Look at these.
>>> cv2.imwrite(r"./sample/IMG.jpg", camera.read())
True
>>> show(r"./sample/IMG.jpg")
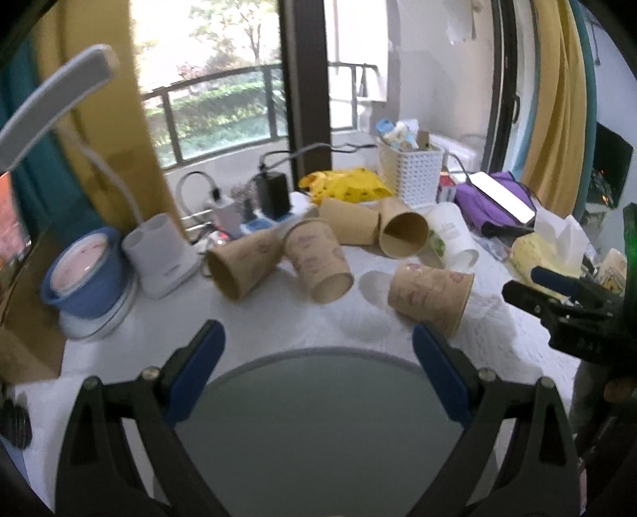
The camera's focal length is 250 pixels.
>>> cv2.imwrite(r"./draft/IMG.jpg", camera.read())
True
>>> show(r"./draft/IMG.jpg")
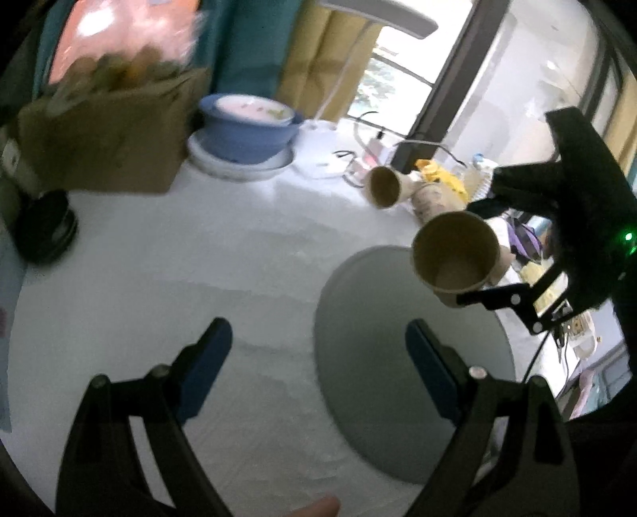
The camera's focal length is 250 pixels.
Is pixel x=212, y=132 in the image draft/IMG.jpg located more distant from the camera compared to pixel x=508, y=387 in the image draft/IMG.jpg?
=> yes
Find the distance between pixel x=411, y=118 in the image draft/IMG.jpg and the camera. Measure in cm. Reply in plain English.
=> Measured from the camera, pixel x=411, y=118 in the image draft/IMG.jpg is 187.1 cm away.
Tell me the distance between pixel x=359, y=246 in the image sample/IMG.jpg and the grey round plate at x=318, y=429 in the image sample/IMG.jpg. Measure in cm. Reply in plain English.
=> Measured point to point, pixel x=359, y=246 in the image sample/IMG.jpg and the grey round plate at x=318, y=429 in the image sample/IMG.jpg are 25.8 cm apart.
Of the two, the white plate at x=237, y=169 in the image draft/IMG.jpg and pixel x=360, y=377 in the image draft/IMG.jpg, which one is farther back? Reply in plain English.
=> Comparing the white plate at x=237, y=169 in the image draft/IMG.jpg with pixel x=360, y=377 in the image draft/IMG.jpg, the object at greater depth is the white plate at x=237, y=169 in the image draft/IMG.jpg.
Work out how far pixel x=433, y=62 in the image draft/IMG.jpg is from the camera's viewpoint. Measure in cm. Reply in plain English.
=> In camera coordinates, pixel x=433, y=62 in the image draft/IMG.jpg has a depth of 142.7 cm.
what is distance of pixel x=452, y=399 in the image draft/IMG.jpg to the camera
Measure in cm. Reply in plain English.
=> The camera sees pixel x=452, y=399 in the image draft/IMG.jpg at a depth of 6.4 cm.
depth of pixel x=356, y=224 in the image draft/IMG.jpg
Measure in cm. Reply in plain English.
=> The photo places pixel x=356, y=224 in the image draft/IMG.jpg at a depth of 34.7 cm.
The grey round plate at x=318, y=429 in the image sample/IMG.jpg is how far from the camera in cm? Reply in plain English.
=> The grey round plate at x=318, y=429 in the image sample/IMG.jpg has a depth from the camera of 17.6 cm.
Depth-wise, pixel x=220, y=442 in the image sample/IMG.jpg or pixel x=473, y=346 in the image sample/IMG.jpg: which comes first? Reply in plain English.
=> Comparing how far pixel x=220, y=442 in the image sample/IMG.jpg and pixel x=473, y=346 in the image sample/IMG.jpg are from the camera, the nearer is pixel x=220, y=442 in the image sample/IMG.jpg.
